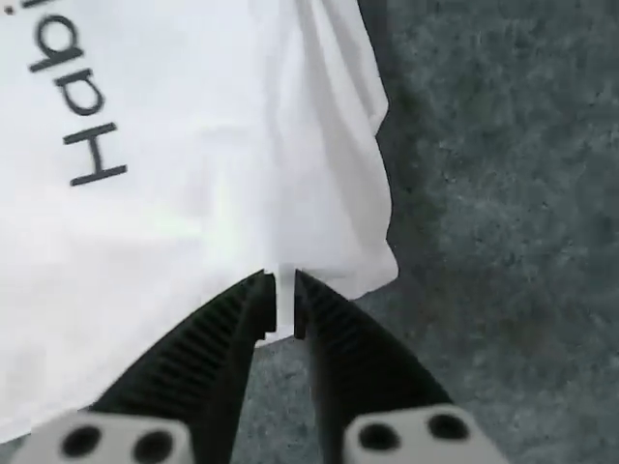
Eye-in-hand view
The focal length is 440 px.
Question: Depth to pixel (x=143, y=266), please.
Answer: 138 mm

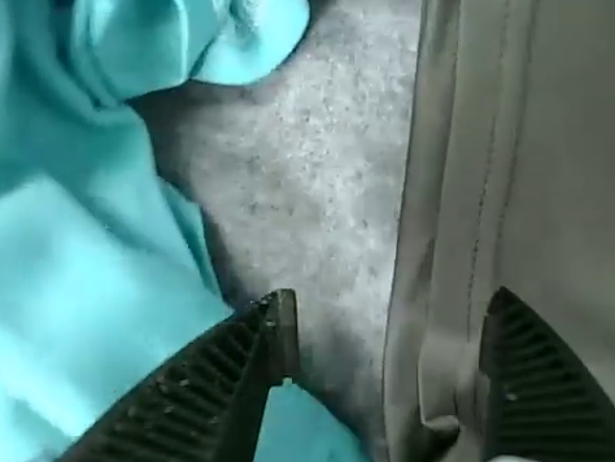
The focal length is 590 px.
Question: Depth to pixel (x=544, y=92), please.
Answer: 140 mm

